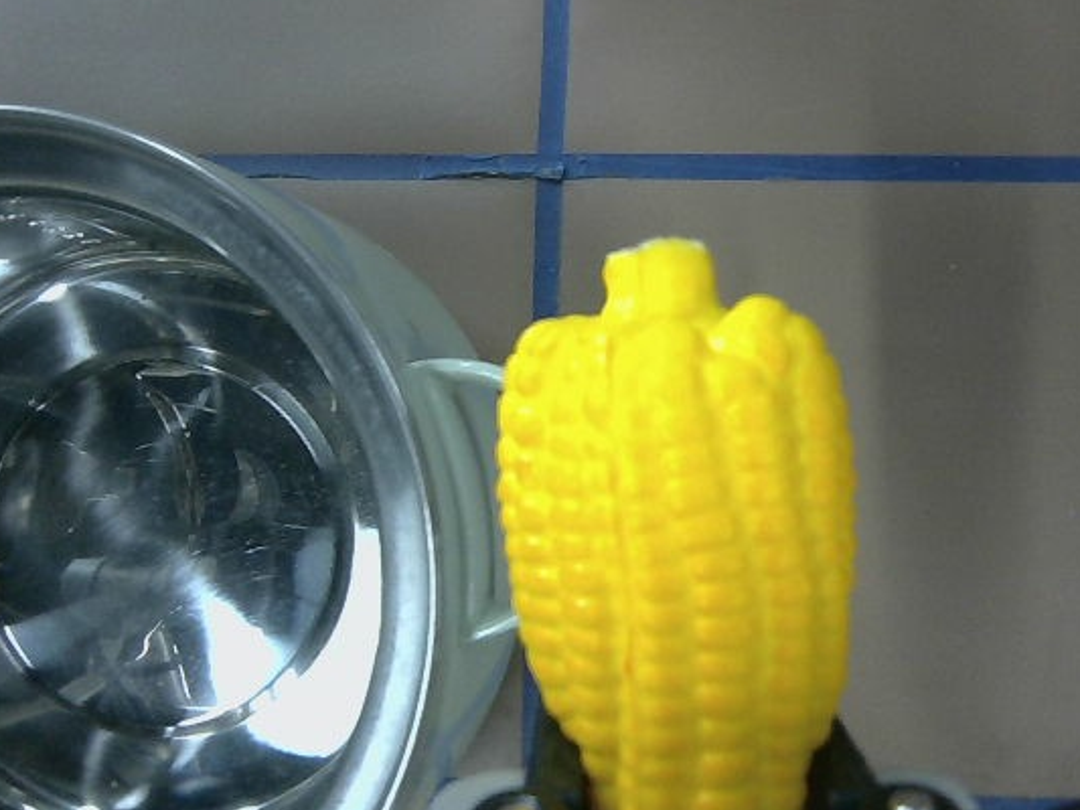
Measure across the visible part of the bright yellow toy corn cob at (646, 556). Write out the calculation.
Real size: about 4.5 cm
Opposite edges: (509, 556), (850, 556)
Size in the image = 850 - 509 = 341 px
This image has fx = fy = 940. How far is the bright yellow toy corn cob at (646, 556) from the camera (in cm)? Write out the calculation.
Depth = focal length * real size / size in the image = 940 * 4.5 / 341 = 12.4 cm
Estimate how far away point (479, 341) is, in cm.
35.9
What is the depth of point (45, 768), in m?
0.303
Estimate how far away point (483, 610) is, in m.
0.235
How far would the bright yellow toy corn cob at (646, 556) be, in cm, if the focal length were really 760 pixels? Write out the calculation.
Depth = focal length * real size / size in the image = 760 * 4.5 / 341 = 10.0 cm
